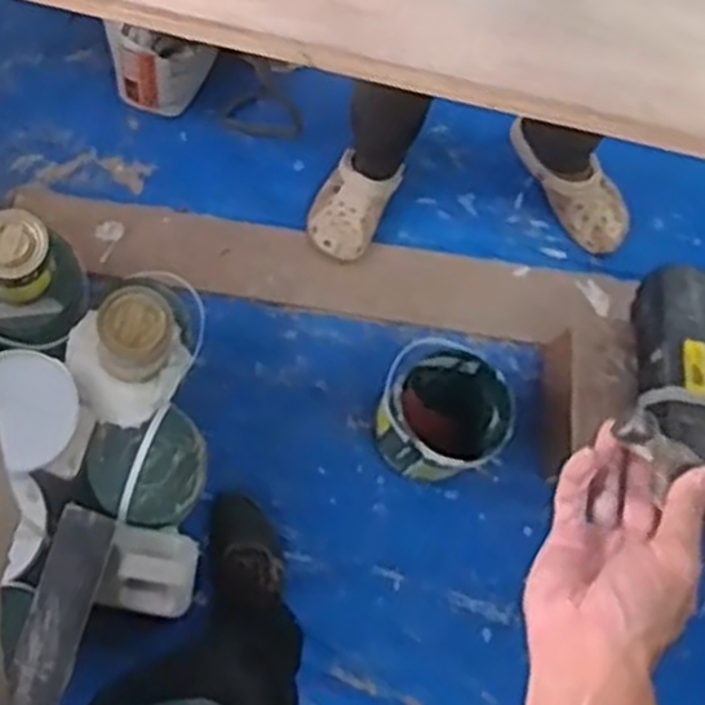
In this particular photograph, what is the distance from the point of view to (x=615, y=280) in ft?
5.837

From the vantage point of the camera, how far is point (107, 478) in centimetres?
132.2

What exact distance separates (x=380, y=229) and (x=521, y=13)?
1.000 metres

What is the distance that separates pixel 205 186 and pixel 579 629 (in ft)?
4.342

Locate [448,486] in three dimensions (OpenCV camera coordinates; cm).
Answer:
(14.5, 20.9, 163.6)

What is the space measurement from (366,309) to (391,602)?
0.478 m

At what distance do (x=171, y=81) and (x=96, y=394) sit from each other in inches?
24.52

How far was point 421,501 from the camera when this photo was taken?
1.610m

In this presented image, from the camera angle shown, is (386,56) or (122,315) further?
(122,315)

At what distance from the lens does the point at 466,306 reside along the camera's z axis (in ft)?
5.711

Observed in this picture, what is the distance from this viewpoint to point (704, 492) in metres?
0.590

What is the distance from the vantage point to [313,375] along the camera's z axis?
1.652 meters

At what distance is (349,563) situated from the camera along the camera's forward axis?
5.254 ft

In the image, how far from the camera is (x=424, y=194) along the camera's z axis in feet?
5.821

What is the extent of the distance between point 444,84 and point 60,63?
1.222 m

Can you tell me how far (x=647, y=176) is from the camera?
187.8 cm

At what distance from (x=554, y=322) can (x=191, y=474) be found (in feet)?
2.385

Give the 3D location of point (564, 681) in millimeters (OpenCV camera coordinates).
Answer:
(103, 165, 542)

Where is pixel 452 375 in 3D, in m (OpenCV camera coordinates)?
(0.152, 0.029, 1.597)
